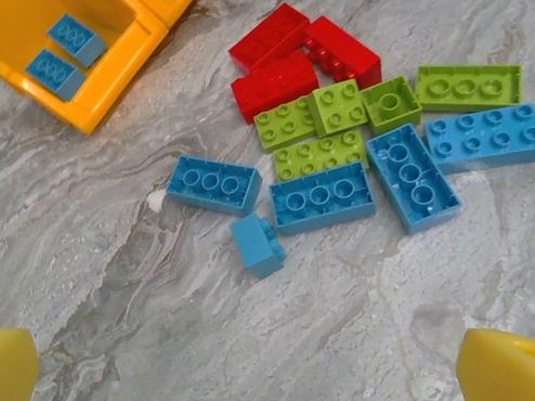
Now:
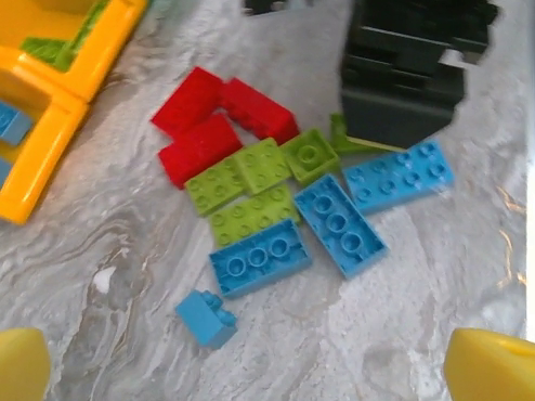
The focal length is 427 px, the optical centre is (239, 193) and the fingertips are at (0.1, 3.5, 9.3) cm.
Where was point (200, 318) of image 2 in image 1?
[252, 240]
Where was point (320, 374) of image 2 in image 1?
[364, 323]
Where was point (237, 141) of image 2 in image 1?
[315, 81]
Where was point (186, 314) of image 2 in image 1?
[239, 235]
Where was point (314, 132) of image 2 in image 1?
[400, 81]
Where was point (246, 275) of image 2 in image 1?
[304, 212]
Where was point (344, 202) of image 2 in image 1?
[422, 153]
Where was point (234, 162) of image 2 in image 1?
[309, 99]
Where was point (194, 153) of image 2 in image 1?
[269, 87]
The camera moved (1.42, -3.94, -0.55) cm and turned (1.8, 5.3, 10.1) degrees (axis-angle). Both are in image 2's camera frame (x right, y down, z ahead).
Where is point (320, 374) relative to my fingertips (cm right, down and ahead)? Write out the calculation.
Match in image 1: (364, 323)
Lens distortion: small
Without the rotation = (364, 323) rotated by (-1.8, -5.3, -10.1) degrees = (345, 314)
Disparity in y = 314 − 374 = -60 px
Pixels from centre = 314 − 193 = 121 px
Depth = (focal length × move down − pixels from centre × move ahead) / disparity = (427 × (-3.94) − 121 × (-0.55)) / (-60) = (-1682.38 − (-66.55)) / (-60) = -1615.83 / (-60) = 26.9 cm
Right of the camera = (x − centre x) × depth / focal length = (320 − 239) × 26.9 / 427 = 5.1 cm
Down from the camera = (y − centre y) × depth / focal length = (374 − 193) × 26.9 / 427 = 11.4 cm
From the fingertips = (right, down, depth) − fingertips = (5.1, 11.4, 26.9) − (0.1, 3.5, 9.3) = (5.0, 7.9, 17.6) cm
Would the fingertips close on that exact spot? no
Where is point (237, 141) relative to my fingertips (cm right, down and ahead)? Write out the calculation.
Match in image 1: (315, 81)
Lens distortion: small
Without the rotation = (315, 81) rotated by (-1.8, -5.3, -10.1) degrees = (255, 88)
Disparity in y = 88 − 141 = -53 px
Pixels from centre = 88 − 193 = -105 px
Depth = (focal length × move down − pixels from centre × move ahead) / disparity = (427 × (-3.94) − (-105) × (-0.55)) / (-53) = (-1682.38 − 57.75) / (-53) = -1740.13 / (-53) = 32.8 cm
Right of the camera = (x − centre x) × depth / focal length = (237 − 239) × 32.8 / 427 = -0.2 cm
Down from the camera = (y − centre y) × depth / focal length = (141 − 193) × 32.8 / 427 = -4.0 cm
From the fingertips = (right, down, depth) − fingertips = (-0.2, -4.0, 32.8) − (0.1, 3.5, 9.3) = (-0.3, -7.5, 23.5) cm
Would the fingertips close on that exact spot? no
